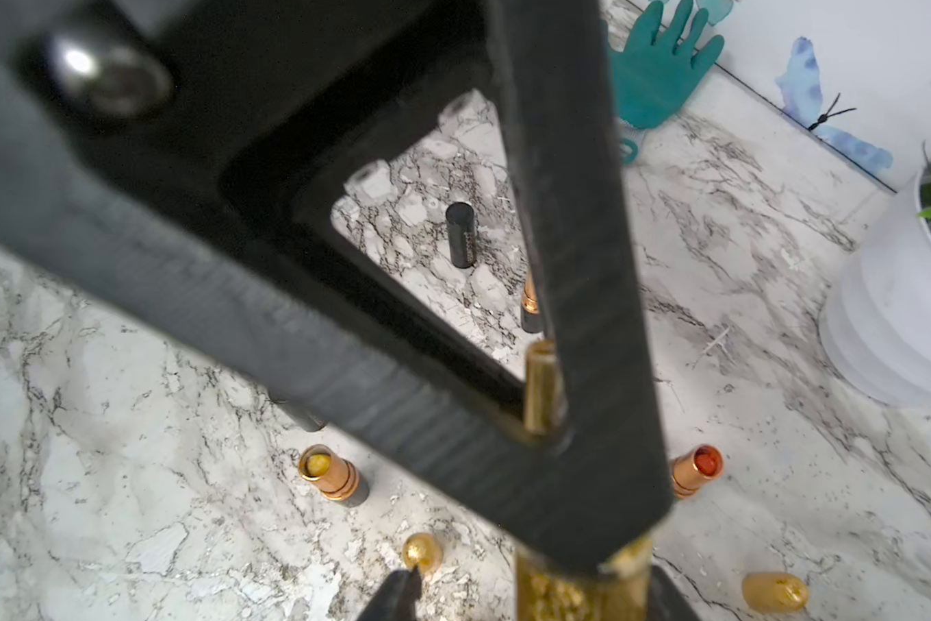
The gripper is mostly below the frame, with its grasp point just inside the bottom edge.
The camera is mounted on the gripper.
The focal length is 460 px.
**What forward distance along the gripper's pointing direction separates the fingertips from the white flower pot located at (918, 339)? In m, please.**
Roughly 0.163 metres ahead of the tips.

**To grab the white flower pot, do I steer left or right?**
Should be right.

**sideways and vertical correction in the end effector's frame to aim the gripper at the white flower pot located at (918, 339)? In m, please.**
It's 0.219 metres to the right and 0.026 metres down in the gripper's frame.

